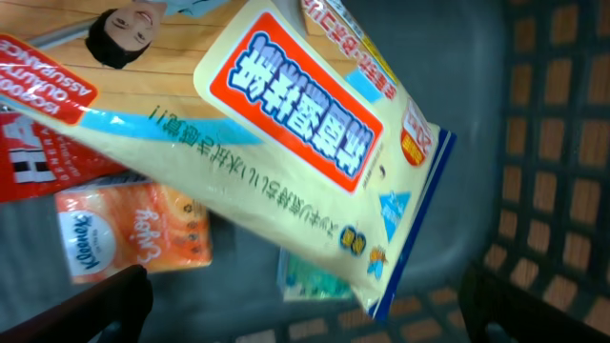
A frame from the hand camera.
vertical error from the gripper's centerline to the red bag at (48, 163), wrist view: up: 1 cm
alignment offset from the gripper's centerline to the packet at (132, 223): left: 10 cm, down: 3 cm
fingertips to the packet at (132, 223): 12 cm
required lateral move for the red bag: left
